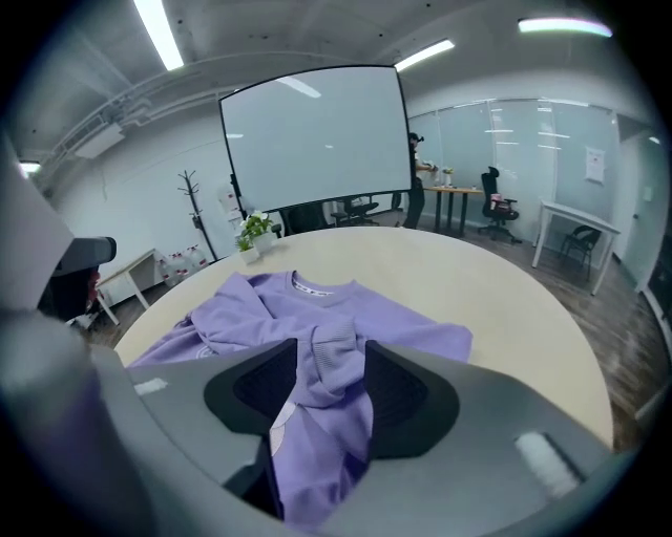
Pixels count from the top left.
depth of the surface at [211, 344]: 17.8 centimeters
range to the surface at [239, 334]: 18.1 centimeters
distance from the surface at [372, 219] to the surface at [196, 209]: 346.1 centimeters
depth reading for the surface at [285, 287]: 29.8 centimeters
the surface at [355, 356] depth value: 14.4 centimeters
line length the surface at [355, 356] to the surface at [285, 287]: 19.7 centimeters
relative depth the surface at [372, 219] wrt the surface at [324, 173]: 259.3 centimeters
